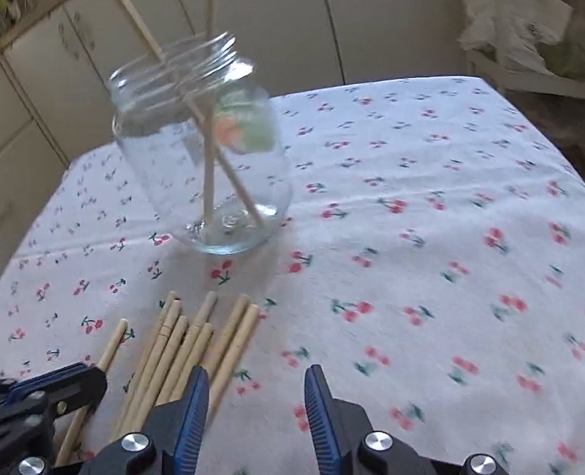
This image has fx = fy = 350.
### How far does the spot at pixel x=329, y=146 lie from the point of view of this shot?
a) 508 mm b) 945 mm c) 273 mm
c

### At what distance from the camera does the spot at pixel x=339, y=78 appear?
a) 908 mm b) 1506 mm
a

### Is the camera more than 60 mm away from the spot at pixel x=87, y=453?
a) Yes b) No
a

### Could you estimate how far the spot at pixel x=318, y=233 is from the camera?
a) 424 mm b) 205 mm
b

